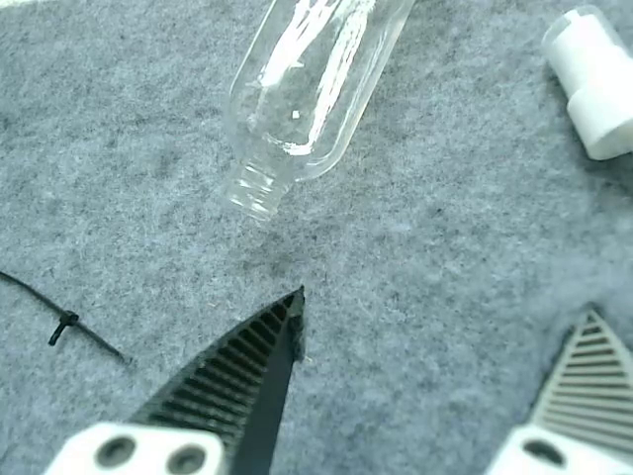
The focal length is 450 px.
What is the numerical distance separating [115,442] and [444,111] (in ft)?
0.44

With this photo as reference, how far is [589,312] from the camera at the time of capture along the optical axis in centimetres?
12.4

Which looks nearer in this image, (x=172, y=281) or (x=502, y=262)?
(x=502, y=262)

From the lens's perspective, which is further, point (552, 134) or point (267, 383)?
point (552, 134)

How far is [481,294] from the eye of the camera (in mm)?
134

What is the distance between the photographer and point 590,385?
87mm

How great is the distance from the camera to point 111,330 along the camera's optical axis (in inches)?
6.67

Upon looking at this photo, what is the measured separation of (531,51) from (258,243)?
11.3 cm

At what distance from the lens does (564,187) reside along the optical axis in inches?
5.32

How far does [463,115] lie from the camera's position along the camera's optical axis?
0.494 ft

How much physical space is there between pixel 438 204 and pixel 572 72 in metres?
0.05

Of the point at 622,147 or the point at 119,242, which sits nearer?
the point at 622,147

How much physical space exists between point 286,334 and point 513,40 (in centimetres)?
12.5

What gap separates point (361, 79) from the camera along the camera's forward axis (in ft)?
0.54

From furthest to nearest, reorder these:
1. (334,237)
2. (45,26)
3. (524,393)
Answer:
(45,26)
(334,237)
(524,393)

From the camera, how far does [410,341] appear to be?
13.6 cm

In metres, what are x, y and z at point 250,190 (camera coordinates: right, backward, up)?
(-0.025, -0.167, 0.017)

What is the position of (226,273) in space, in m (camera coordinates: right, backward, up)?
(-0.033, -0.161, -0.013)

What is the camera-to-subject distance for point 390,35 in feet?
0.55

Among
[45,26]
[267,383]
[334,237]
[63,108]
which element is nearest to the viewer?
[267,383]

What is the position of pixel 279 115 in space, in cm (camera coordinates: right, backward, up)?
(-1.4, -17.3, 4.7)

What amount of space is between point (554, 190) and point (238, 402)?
11.0 centimetres
